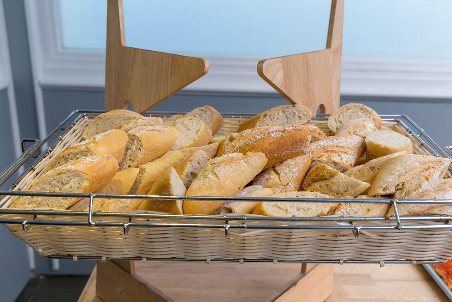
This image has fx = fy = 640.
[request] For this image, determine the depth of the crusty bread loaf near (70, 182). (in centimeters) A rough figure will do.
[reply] 71 centimeters
